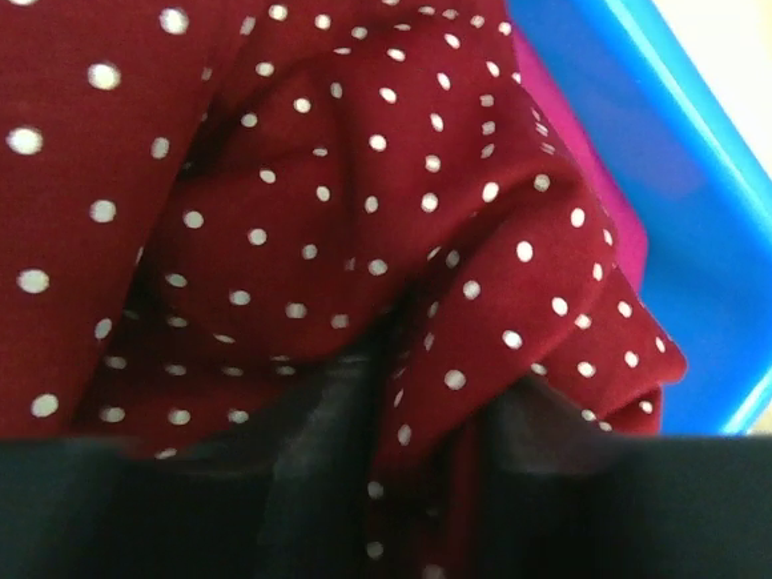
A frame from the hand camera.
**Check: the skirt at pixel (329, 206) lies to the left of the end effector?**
Yep.

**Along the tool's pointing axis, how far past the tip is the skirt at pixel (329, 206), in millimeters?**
6

